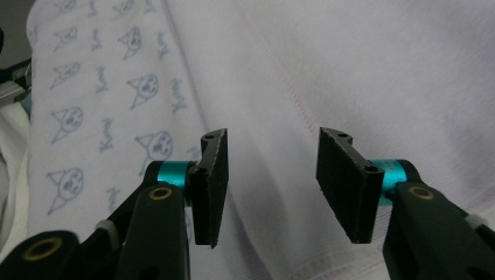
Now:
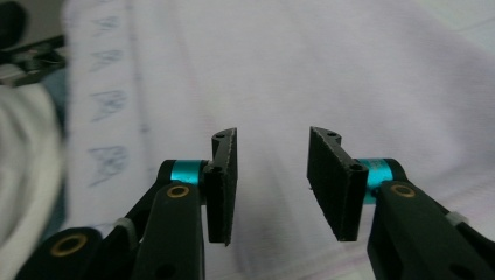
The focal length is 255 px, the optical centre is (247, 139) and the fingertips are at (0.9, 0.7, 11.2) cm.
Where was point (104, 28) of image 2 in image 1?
[64, 41]
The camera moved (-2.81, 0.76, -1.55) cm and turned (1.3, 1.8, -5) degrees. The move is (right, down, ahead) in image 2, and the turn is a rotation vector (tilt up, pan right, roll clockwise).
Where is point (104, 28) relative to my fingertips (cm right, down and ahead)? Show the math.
Match in image 1: (64, 41)
Lens distortion: small
Without the rotation = (64, 41) rotated by (-1.3, -1.8, 5) degrees = (63, 29)
Parallax in x = 63 - 104 = -41 px
Pixels from centre = 63 - 247 = -184 px
Depth = (focal length * move right - pixels from centre * move ahead) / parallax = (255 * (-2.81) - (-184) * (-1.55)) / (-41) = (-716.55 - 285.2) / (-41) = -1001.75 / (-41) = 24.4 cm
Right of the camera: about -13.8 cm
Down from the camera: about -10.8 cm
From the fingertips = (right, down, depth) - fingertips = (-13.8, -10.8, 24.4) - (0.9, 0.7, 11.2) = (-14.7, -11.5, 13.2) cm
Between the fingers? no
